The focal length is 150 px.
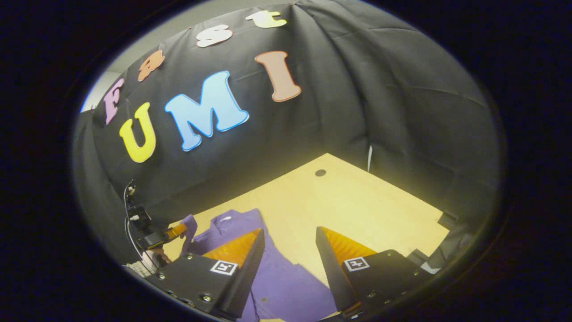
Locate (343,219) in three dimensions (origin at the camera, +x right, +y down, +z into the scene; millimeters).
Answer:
(171, 187, 378)

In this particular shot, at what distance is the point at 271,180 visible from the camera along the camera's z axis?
2.474 ft

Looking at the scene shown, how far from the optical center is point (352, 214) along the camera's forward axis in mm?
382

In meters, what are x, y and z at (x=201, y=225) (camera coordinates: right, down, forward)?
(-0.425, 0.342, 0.566)

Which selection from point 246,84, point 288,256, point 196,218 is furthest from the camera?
point 196,218

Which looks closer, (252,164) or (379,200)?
(379,200)

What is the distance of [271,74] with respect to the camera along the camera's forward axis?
54.7cm

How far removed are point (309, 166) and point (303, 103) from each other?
1.233 feet

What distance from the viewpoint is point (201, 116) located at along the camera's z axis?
1.710ft

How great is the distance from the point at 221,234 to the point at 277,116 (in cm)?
64.4

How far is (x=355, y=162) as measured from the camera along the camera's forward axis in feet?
2.709

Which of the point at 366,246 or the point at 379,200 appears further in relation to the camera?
the point at 379,200

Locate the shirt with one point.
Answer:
(276, 277)

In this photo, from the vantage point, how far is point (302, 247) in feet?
1.093

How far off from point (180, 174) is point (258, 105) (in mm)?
541

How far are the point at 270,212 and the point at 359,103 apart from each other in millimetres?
753

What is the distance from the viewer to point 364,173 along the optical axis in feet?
1.783

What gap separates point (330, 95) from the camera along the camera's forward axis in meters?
0.644
